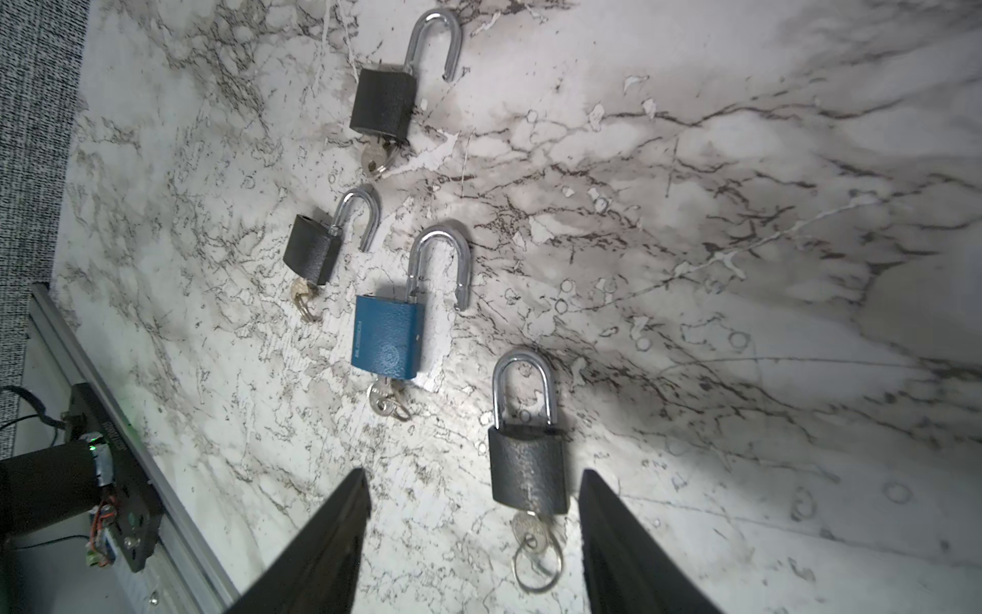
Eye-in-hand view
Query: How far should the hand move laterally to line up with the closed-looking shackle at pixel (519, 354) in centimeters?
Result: 2.0 centimetres to the right
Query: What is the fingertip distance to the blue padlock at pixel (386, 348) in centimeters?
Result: roughly 8.7 centimetres
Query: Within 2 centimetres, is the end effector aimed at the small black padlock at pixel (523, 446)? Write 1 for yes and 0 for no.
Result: 0
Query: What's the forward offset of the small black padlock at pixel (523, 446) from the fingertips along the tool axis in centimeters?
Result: roughly 3.4 centimetres
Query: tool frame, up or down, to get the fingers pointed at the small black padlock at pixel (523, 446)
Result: down
